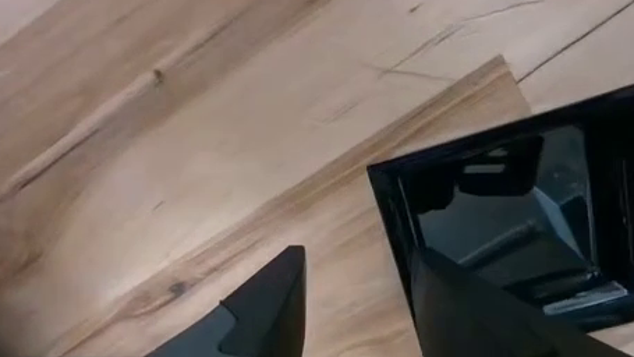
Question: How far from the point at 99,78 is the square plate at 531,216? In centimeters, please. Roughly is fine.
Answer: 12 cm

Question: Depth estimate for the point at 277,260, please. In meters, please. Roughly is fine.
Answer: 0.09 m

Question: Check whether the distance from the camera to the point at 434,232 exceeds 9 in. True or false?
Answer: false

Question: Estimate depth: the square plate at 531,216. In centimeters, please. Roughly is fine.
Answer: 12 cm

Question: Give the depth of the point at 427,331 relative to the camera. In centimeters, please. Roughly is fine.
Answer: 9 cm

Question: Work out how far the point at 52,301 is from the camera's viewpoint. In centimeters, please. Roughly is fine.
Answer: 14 cm

